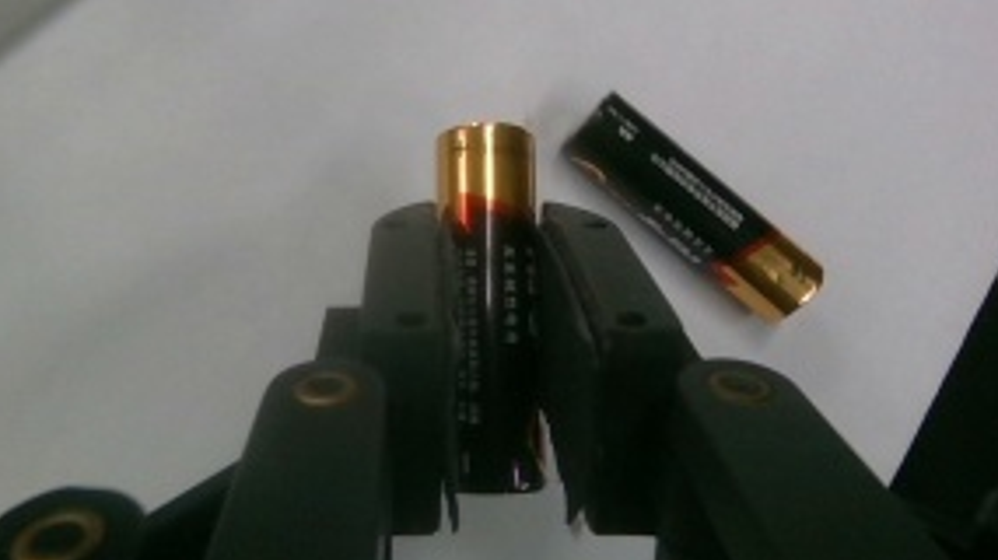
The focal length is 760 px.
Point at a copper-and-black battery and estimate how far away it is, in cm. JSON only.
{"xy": [621, 148], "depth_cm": 13.0}
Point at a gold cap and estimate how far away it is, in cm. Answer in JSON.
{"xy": [484, 148], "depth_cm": 10.5}
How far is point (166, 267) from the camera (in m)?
0.121
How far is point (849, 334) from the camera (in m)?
0.148
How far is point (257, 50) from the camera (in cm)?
13.5
